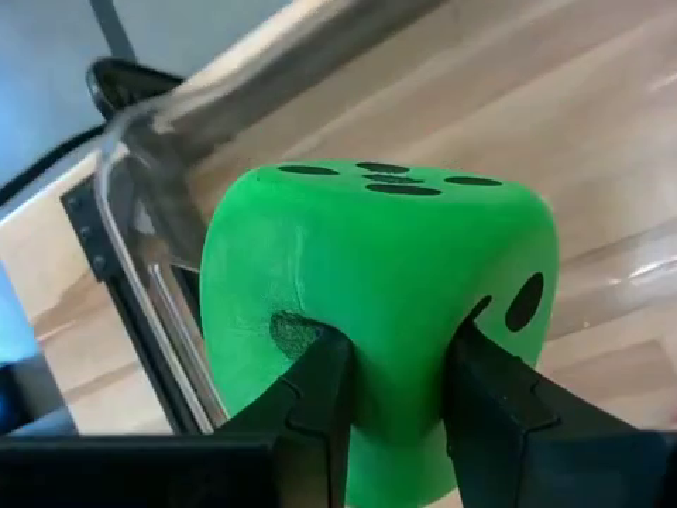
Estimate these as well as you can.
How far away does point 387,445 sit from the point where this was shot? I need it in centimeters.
Approx. 9.2 centimeters

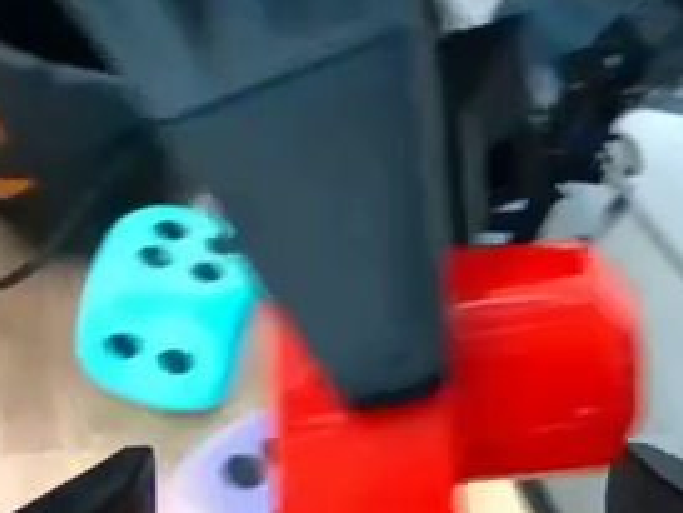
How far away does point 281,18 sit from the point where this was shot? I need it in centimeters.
Approx. 8.5 centimeters

